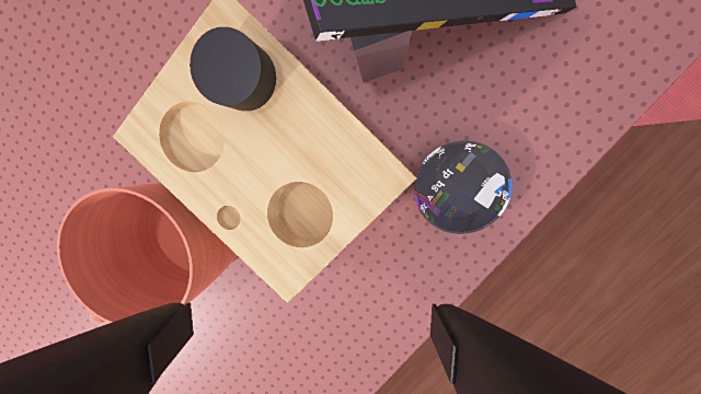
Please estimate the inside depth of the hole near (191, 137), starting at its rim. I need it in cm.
0.7 centimetres
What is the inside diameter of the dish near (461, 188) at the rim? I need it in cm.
6.8 centimetres
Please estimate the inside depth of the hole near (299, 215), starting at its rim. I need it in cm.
1.9 centimetres
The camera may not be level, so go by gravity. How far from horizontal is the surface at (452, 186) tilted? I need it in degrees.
0 deg
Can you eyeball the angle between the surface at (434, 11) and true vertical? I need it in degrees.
58 deg
